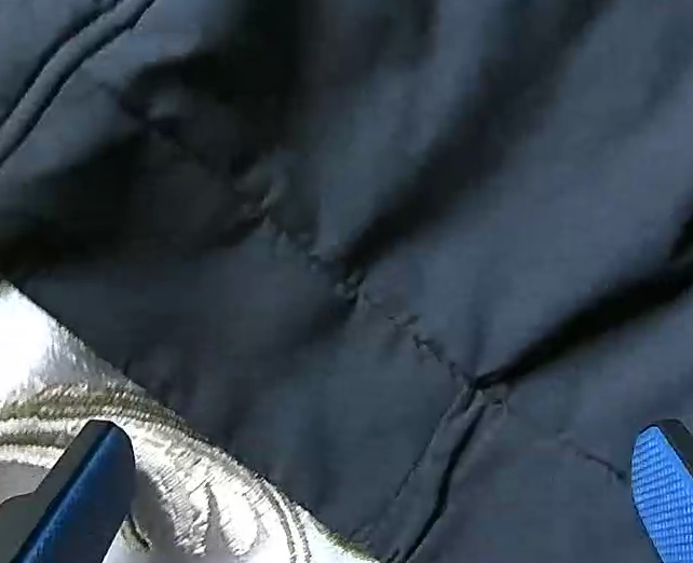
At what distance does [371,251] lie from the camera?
116 millimetres

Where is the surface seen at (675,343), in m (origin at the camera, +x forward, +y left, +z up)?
(0.116, -0.063, -0.013)

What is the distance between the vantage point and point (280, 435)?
11.4 centimetres

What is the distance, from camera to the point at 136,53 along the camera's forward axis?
0.11 m

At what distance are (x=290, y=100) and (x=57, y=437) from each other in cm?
8.0

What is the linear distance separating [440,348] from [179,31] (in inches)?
2.84

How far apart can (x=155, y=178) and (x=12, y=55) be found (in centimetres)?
3.9

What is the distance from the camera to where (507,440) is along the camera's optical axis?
116 mm

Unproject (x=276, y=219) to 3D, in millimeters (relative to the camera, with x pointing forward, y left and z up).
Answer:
(116, 12, 11)

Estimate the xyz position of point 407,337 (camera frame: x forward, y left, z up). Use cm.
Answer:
(11.6, -1.1, -1.0)

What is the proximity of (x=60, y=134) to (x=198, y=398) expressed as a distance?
0.05 m

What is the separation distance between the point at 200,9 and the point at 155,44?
10mm

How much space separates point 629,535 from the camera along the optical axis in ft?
0.36

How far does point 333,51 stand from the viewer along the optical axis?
11.6 centimetres

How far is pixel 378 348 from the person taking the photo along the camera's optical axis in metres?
0.12

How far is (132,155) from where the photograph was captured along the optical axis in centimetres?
11.1

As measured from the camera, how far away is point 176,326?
11.4cm
